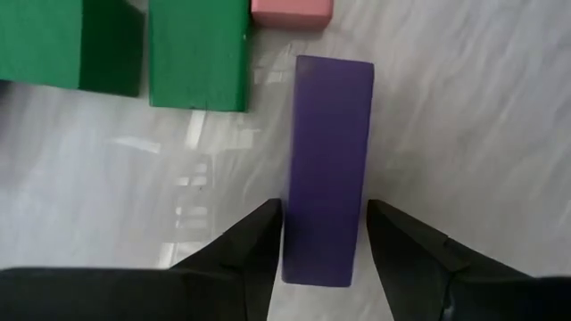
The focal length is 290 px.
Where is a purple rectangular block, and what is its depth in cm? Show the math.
Pixel: (329, 169)
Opposite edges: (318, 286), (335, 59)
Apparent size = √((335 - 318)² + (286 - 59)²) = 228 px
Physical size ≈ 7.1 cm
Depth = focal length · physical size / apparent size = 290 · 7.1 / 228 = 9.0 cm
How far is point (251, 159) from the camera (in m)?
0.10
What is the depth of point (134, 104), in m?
0.10
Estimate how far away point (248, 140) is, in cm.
10.0
